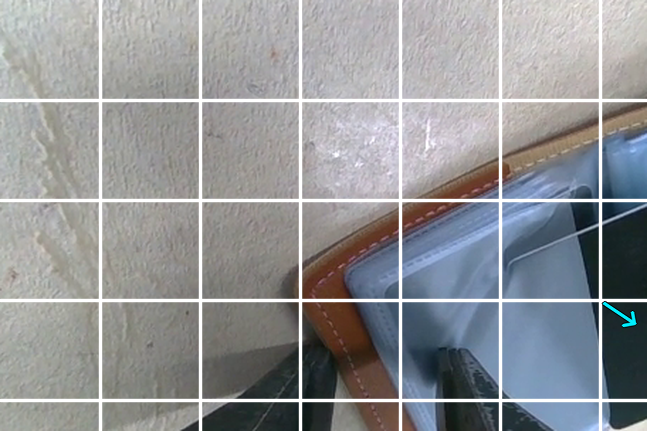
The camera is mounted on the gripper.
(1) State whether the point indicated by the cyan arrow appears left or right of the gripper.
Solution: right
